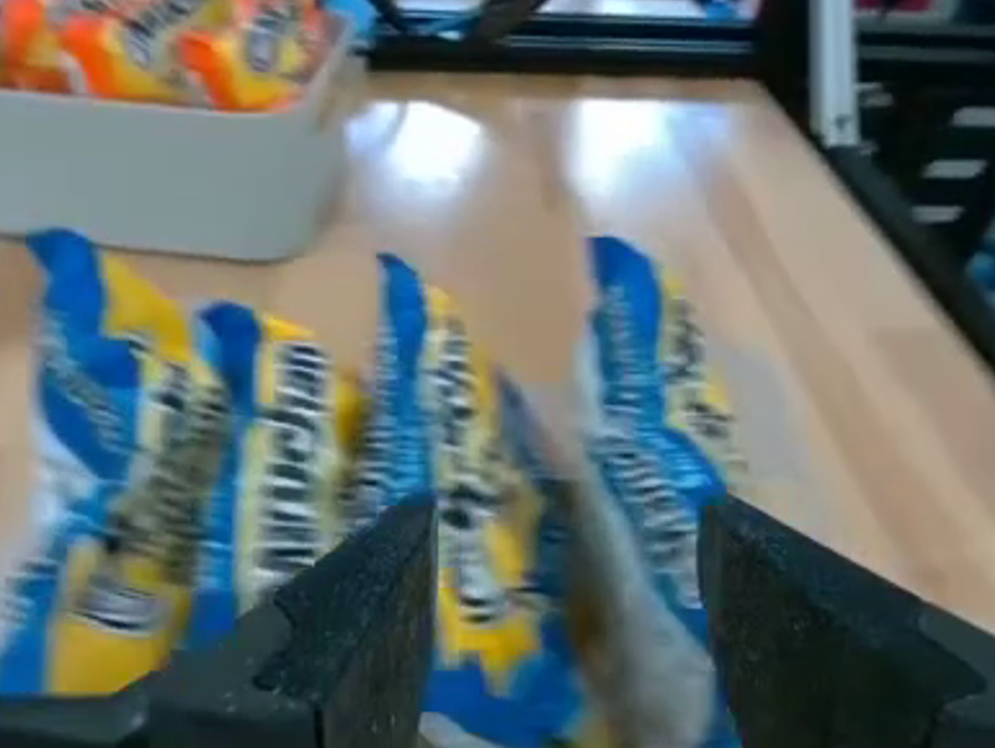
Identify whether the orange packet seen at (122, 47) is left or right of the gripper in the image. left
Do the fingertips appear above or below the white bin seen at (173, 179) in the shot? below
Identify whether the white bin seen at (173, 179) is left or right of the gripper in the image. left
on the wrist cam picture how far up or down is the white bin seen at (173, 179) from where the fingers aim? up 1.2cm
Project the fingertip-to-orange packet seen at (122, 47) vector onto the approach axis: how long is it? 28.2cm
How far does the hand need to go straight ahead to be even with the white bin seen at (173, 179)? 29.0cm
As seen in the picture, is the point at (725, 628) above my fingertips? no
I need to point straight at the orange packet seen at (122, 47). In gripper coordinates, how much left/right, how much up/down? left 16.6cm, up 6.7cm
